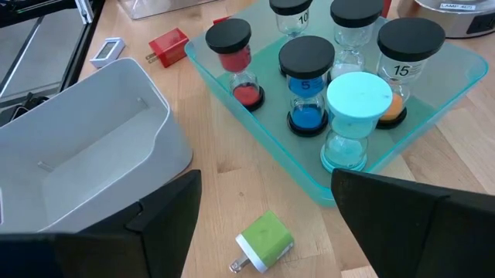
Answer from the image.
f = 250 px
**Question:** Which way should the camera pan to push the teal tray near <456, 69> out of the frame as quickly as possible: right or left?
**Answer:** left

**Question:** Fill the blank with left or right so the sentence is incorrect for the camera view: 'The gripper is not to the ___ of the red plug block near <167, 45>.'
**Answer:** right

